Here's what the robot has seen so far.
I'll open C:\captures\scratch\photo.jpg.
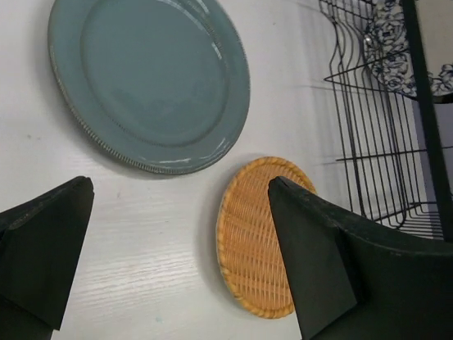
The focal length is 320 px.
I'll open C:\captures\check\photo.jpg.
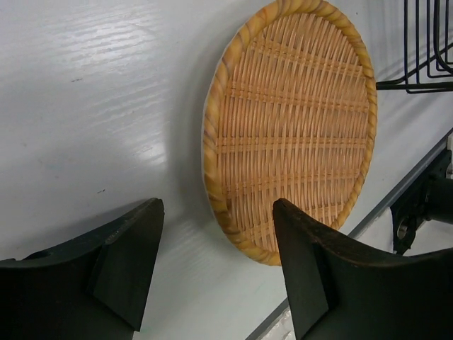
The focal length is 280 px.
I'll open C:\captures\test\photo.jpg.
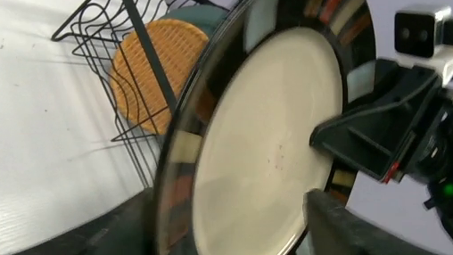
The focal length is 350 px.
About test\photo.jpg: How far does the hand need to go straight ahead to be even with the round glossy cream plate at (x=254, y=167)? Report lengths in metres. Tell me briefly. 0.043m from the fingertips.
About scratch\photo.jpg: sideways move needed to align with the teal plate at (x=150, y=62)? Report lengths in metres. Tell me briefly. 0.036m to the left.
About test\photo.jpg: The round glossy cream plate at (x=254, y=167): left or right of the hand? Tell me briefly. It's right for the round glossy cream plate at (x=254, y=167).
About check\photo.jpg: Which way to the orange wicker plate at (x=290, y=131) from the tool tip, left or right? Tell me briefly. Looks like right.
